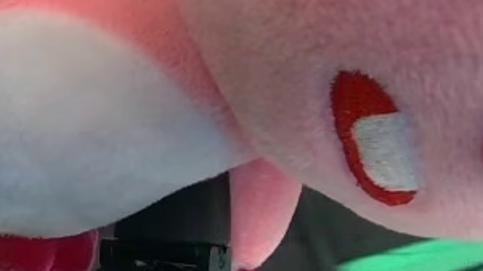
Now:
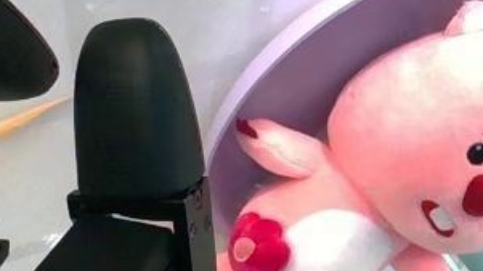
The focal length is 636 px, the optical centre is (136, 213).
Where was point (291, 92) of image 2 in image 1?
out of view
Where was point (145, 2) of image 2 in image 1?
out of view
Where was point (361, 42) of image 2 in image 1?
out of view
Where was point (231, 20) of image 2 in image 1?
out of view
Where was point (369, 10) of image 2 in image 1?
out of view
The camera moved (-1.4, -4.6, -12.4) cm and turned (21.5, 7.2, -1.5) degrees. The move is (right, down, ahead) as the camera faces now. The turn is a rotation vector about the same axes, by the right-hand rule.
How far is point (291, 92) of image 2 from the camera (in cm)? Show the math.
Same point in image 1: out of view, so can't triangulate
Depth by eye ≈ 32.0 cm
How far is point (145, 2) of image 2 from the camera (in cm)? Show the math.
Same point in image 1: out of view, so can't triangulate
Depth by eye ≈ 26.2 cm
